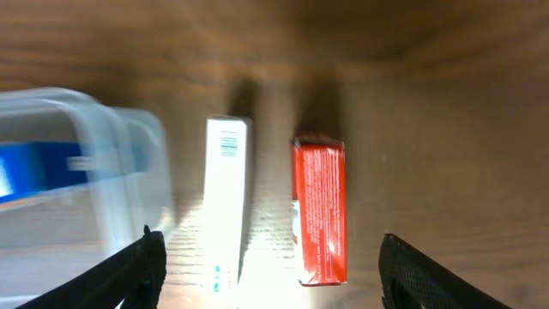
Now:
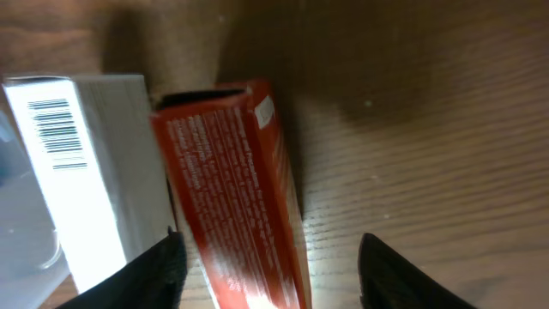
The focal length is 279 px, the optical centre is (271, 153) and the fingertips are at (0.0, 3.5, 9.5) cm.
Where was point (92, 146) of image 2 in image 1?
[243, 156]
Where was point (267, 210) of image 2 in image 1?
[339, 200]
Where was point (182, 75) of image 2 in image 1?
[275, 122]
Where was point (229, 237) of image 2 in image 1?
[318, 211]
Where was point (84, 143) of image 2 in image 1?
[239, 155]
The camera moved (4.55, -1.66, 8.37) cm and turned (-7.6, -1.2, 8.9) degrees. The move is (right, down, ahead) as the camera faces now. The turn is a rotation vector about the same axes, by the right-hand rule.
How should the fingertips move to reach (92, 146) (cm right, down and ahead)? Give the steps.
Match in image 1: (243, 156)
Lens distortion: small
With the camera's turn undone = (243, 156) rotated by (7.6, 1.2, -8.9) degrees = (247, 123)
Parallax in x = 247 - 92 = 155 px
Pixels from centre = 247 - 271 = -24 px
Depth = (focal length * move right - pixels from centre * move ahead) / parallax = (279 * 4.55 - (-24) * 8.37) / 155 = (1269.45 - (-200.88)) / 155 = 1470.33 / 155 = 9.5 cm
Right of the camera = (x - centre x) * depth / focal length = (92 - 271) * 9.5 / 279 = -6.1 cm
Down from the camera = (y - centre y) * depth / focal length = (146 - 153) * 9.5 / 279 = -0.2 cm
Offset = (right, down, depth) - fingertips = (-6.1, -0.2, 9.5) - (0.0, 3.5, 9.5) = (-6.1, -3.7, 0.0) cm
Between the fingers? no
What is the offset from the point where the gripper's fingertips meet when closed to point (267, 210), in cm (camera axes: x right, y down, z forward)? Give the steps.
Match in image 1: (339, 200)
Lens distortion: small
With the camera's turn undone = (339, 200) rotated by (7.6, 1.2, -8.9) degrees = (348, 151)
Parallax in x = 348 - 267 = 81 px
Pixels from centre = 348 - 271 = 77 px
Depth = (focal length * move right - pixels from centre * move ahead) / parallax = (279 * 4.55 - 77 * 8.37) / 81 = (1269.45 - 644.49) / 81 = 624.96 / 81 = 7.7 cm
Right of the camera = (x - centre x) * depth / focal length = (267 - 271) * 7.7 / 279 = -0.1 cm
Down from the camera = (y - centre y) * depth / focal length = (210 - 153) * 7.7 / 279 = 1.6 cm
Offset = (right, down, depth) - fingertips = (-0.1, 1.6, 7.7) - (0.0, 3.5, 9.5) = (-0.1, -1.9, -1.8) cm
Between the fingers? no
